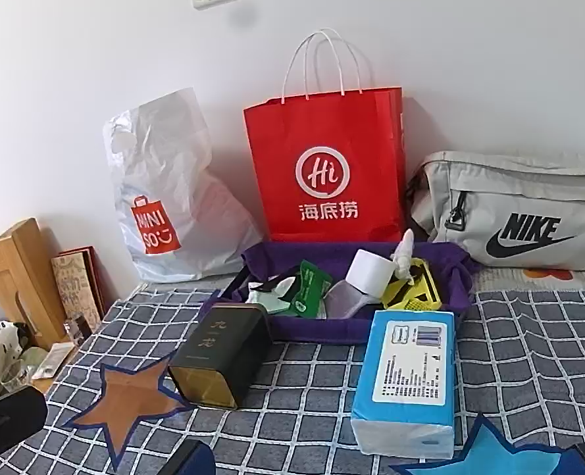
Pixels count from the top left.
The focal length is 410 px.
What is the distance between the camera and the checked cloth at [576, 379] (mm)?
Close to 334 millimetres.
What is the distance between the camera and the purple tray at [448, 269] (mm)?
Close to 543 millimetres.
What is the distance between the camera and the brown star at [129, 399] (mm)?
Close to 466 millimetres.
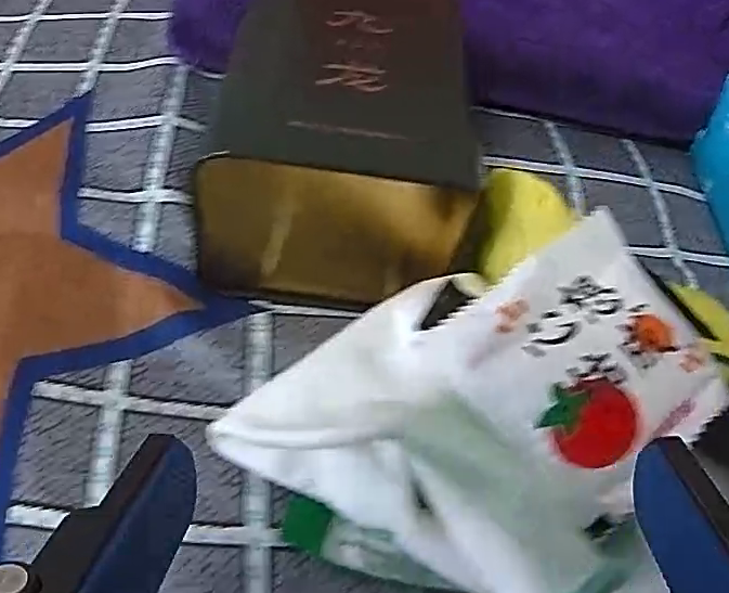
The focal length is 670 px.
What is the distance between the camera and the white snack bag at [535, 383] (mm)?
Close to 144 millimetres.
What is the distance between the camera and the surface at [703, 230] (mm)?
Close to 277 millimetres.
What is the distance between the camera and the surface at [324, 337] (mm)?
Close to 210 millimetres.
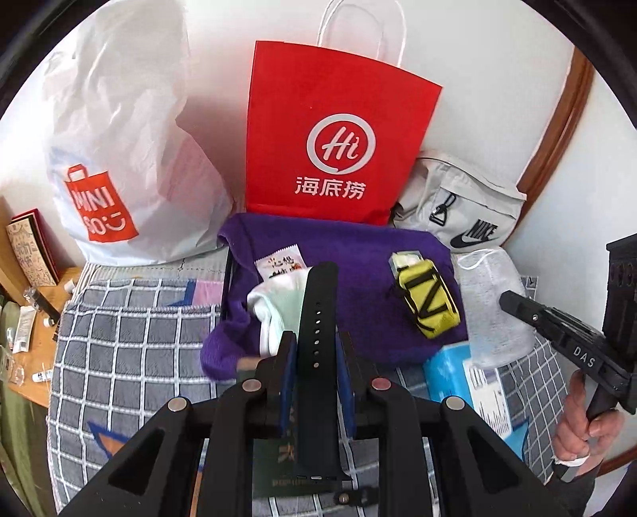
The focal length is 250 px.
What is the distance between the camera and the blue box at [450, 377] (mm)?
Close to 222 millimetres.
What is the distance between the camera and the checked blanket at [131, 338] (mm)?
Close to 222 millimetres.
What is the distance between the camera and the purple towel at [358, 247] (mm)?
Close to 373 millimetres.
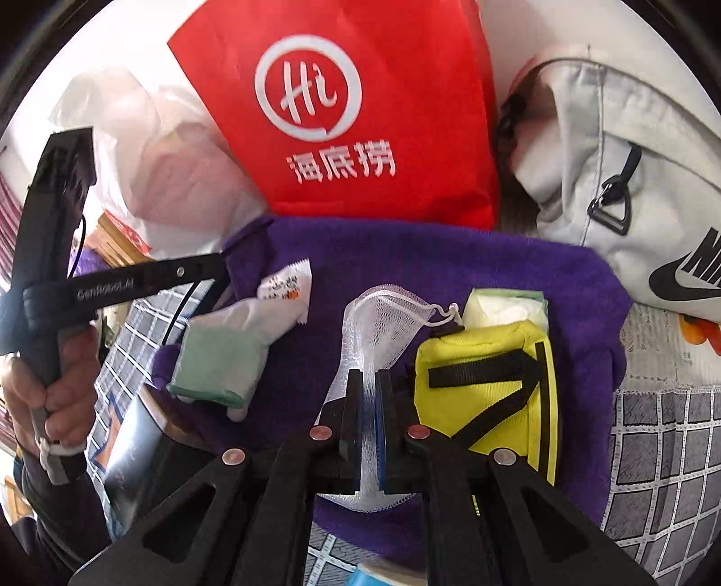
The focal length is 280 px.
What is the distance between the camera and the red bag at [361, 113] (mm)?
Close to 148 millimetres.
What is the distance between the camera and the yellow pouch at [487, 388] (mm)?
Close to 122 millimetres.
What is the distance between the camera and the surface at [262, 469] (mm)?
Close to 63 millimetres.
